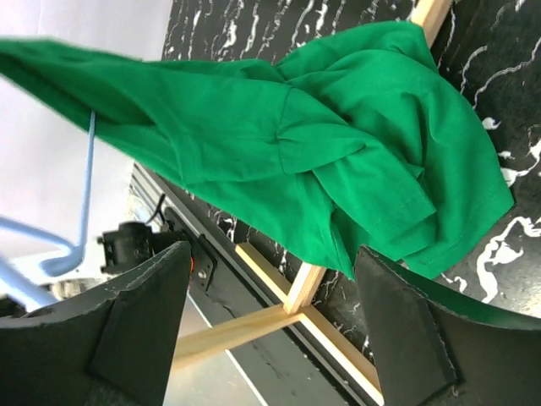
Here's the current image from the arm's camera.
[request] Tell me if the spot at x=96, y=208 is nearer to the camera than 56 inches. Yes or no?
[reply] yes
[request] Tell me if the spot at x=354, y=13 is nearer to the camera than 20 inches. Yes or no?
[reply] yes
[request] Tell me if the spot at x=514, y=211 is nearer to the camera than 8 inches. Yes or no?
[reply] no
